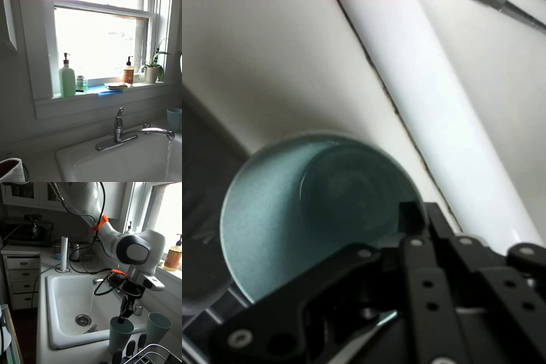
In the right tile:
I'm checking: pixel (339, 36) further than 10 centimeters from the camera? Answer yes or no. Yes.
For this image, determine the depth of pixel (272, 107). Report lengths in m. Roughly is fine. The depth is 0.28 meters.
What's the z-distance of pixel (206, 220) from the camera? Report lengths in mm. The depth is 279 millimeters.
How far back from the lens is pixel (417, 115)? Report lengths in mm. It's about 253 millimeters away.
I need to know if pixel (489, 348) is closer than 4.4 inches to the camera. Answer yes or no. Yes.
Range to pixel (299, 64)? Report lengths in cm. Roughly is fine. Close to 27 centimeters.
